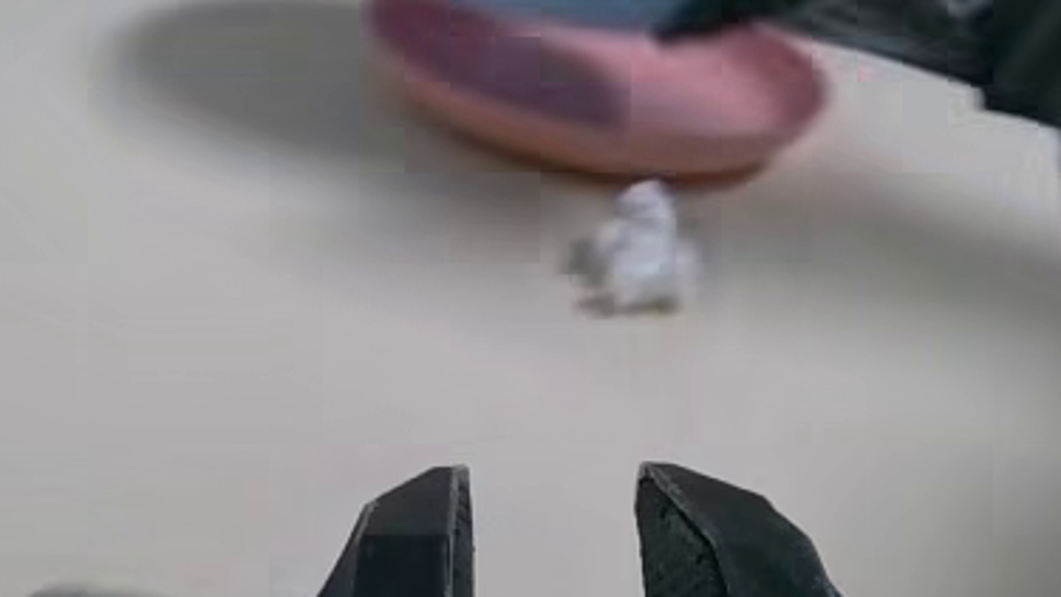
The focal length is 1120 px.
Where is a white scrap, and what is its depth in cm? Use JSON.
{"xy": [635, 264], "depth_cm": 33.8}
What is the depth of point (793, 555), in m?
0.077
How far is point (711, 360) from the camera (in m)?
0.321
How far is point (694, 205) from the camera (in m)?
0.400
